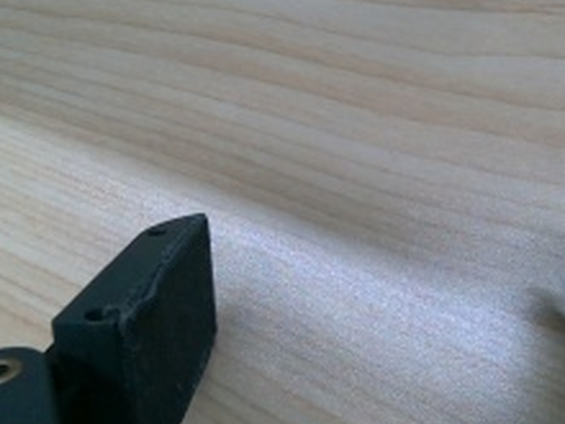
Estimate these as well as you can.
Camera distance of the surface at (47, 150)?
0.133 meters
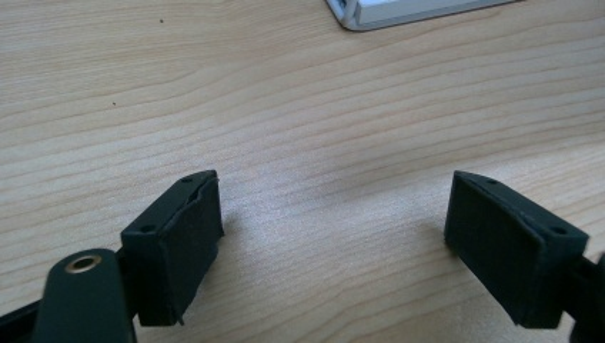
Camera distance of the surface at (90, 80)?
0.138 meters
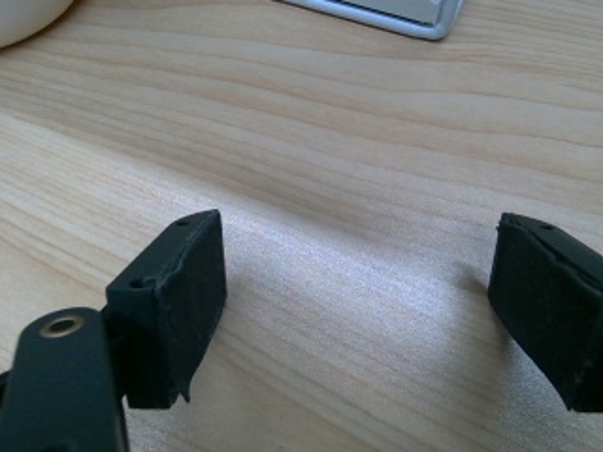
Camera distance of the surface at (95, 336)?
0.056 meters
